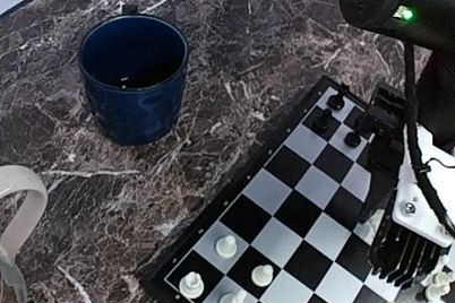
What's the blue cup @ column 134, row 54's width (centimeters)? Answer in JSON.
Answer:
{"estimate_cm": 7.7}
Find the distance between the blue cup @ column 134, row 54 and the toppled white pawn @ column 192, row 285. I need it in centimeters. Answer in JSON.
Answer:
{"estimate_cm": 20.9}
What is the real-world size of the blue cup @ column 134, row 54 at its longest (centimeters)? Answer in JSON.
Answer:
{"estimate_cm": 11.3}
